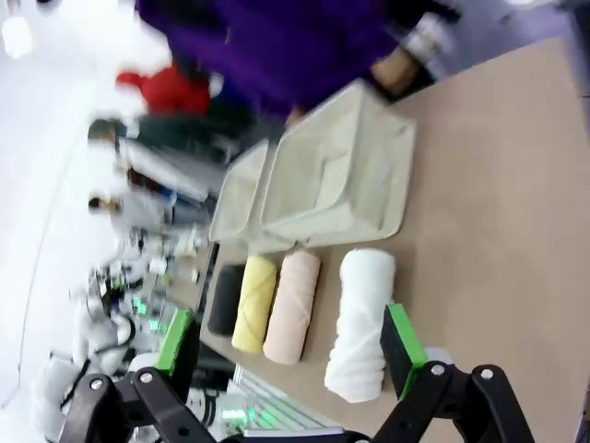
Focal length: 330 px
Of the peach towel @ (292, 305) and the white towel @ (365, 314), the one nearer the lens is the white towel.
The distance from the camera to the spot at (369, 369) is 41.3 cm.
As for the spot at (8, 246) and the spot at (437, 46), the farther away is the spot at (8, 246).
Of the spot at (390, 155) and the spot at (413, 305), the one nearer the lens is the spot at (413, 305).
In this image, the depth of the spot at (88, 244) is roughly 472.4 cm.
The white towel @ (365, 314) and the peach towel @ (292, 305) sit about 20.9 cm from each other.
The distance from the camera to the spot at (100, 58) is 423.7 cm.
